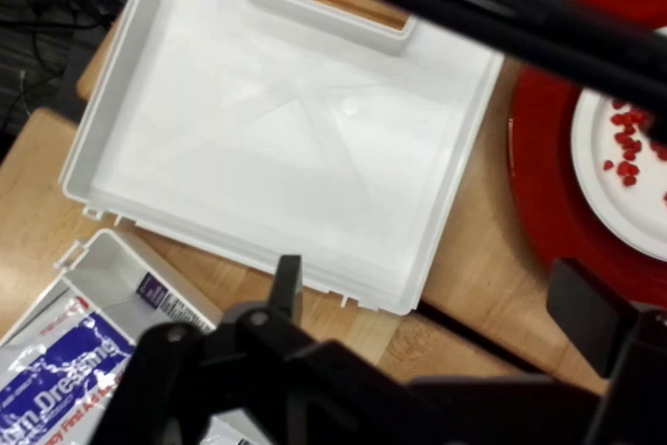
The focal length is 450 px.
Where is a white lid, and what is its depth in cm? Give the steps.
Pixel: (294, 149)
Opposite edges: (105, 61), (457, 189)
Apparent size = √((457 − 105)² + (189 − 61)²) = 375 px
Physical size ≈ 24.3 cm
Distance from the camera = focal length × physical size ÷ apparent size = 450 × 24.3 ÷ 375 = 29.2 cm
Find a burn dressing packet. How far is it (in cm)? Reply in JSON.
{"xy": [41, 377], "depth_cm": 25.9}
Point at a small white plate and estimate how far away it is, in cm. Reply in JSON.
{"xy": [602, 204], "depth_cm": 28.9}
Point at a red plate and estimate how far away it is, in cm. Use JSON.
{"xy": [538, 191], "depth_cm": 28.8}
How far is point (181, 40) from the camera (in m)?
0.312
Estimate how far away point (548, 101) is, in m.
0.293
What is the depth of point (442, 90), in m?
0.307
